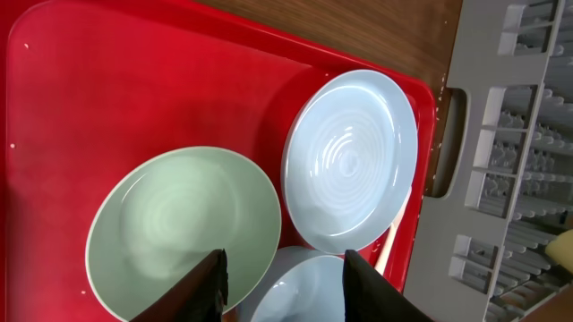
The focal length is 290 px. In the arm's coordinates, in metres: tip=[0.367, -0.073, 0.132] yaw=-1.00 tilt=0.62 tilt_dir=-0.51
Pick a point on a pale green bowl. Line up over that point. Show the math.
Pale green bowl: pixel (192, 206)
Spot straight below the gripper: (182, 178)
Gap right in the picture ≈ 0.006 m
Gap up in the picture ≈ -0.023 m
Picture right, in the arm's axes = (cos(yaw), sin(yaw)) = (cos(-1.00), sin(-1.00)) = (0.540, -0.841)
Picture up, in the arm's axes = (-sin(yaw), cos(yaw)) = (0.841, 0.540)
Move = gap right * picture right + gap up * picture up = 0.006 * (0.540, -0.841) + (-0.023) * (0.841, 0.540) = (-0.016, -0.017) m
Target = tip + move = (0.367, -0.073) + (-0.016, -0.017) = (0.351, -0.090) m
Distance to move = sqrt((-0.016)^2 + (-0.017)^2) = 0.023 m
Already lined up (within 0.02 m)? 0.023 >= 0.02, so no
